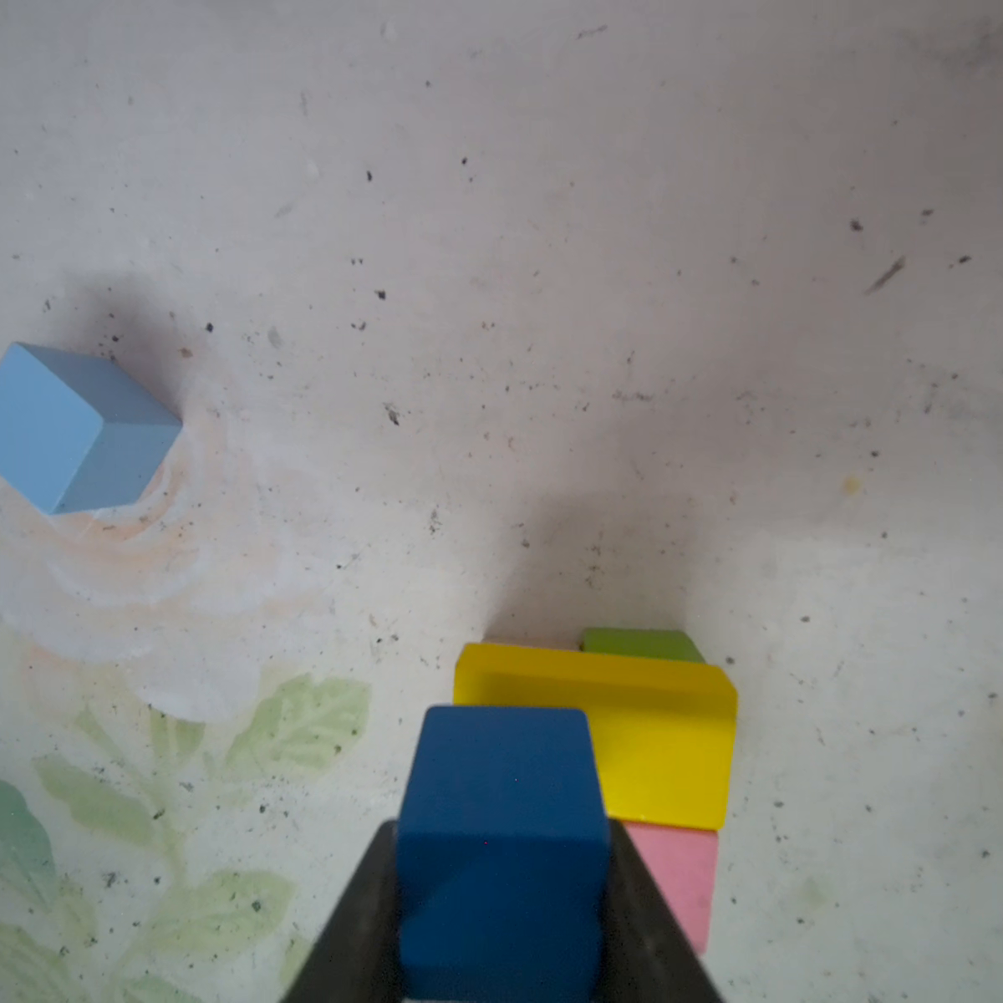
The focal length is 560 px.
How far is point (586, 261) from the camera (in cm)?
15.0
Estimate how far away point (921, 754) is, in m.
0.159
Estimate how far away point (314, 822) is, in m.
0.181
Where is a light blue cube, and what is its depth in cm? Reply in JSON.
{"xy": [73, 433], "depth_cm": 14.0}
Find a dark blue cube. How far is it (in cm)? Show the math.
Position in the image: (501, 817)
Opposite edges: (396, 854), (608, 854)
Apparent size = 608 − 396 = 212 px
Physical size ≈ 2.9 cm
Depth = focal length × physical size / apparent size = 560 × 2.9 / 212 = 7.7 cm
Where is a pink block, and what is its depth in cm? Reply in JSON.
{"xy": [679, 851], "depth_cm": 12.3}
